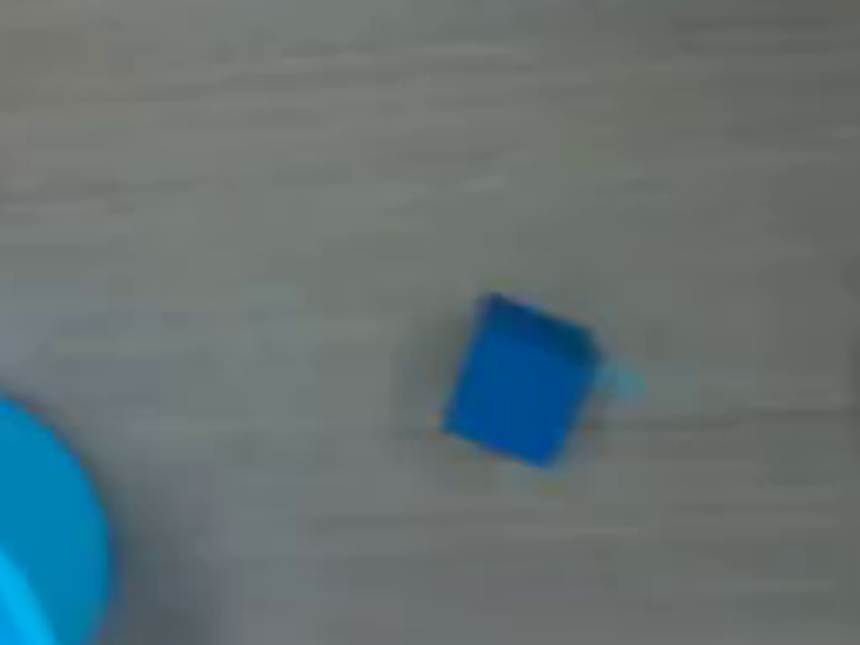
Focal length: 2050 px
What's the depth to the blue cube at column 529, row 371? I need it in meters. 0.435 m
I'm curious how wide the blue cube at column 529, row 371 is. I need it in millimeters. 26 mm
